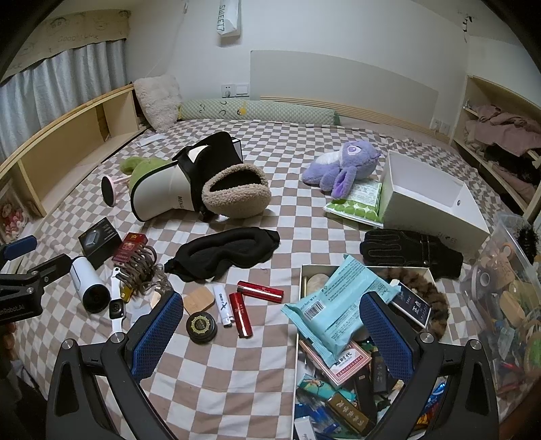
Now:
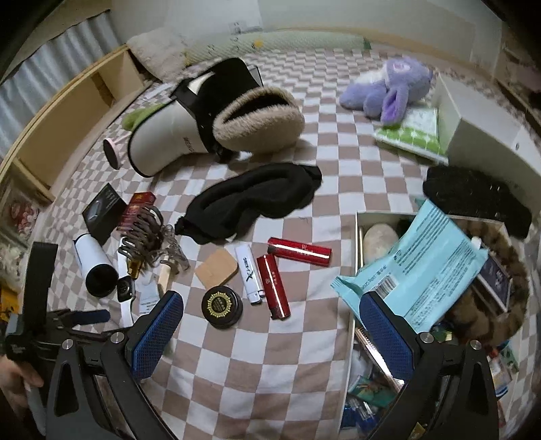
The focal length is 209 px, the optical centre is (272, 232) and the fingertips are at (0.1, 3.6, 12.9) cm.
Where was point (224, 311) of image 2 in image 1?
[204, 329]
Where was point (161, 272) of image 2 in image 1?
[152, 299]
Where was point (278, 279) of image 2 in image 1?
[244, 310]
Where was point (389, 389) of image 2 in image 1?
[329, 384]
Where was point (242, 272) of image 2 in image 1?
[218, 304]
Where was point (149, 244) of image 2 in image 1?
[144, 276]
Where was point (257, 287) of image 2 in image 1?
[229, 314]
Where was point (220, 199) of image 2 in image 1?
[203, 250]
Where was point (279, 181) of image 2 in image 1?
[248, 241]
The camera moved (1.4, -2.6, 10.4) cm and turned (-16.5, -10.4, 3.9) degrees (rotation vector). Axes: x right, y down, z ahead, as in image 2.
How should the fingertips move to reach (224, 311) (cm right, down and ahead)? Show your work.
Same point in image 1: (204, 329)
Lens distortion: too large to triangulate
Depth ≈ 22.2 cm
Right of the camera ≈ -5.5 cm
Down from the camera ≈ 8.9 cm
Offset = (right, down, depth) − fingertips = (-5.5, 8.9, 22.2) − (0.1, 3.6, 12.9) = (-5.6, 5.3, 9.3) cm
If I closed now, would that point be between the fingertips? no
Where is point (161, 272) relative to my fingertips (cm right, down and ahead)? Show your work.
Same point in image 1: (152, 299)
Lens distortion: too large to triangulate
Depth ≈ 26.9 cm
Right of the camera ≈ -16.2 cm
Down from the camera ≈ 5.8 cm
Offset = (right, down, depth) − fingertips = (-16.2, 5.8, 26.9) − (0.1, 3.6, 12.9) = (-16.3, 2.2, 14.0) cm
If I closed now, would that point be between the fingertips? no
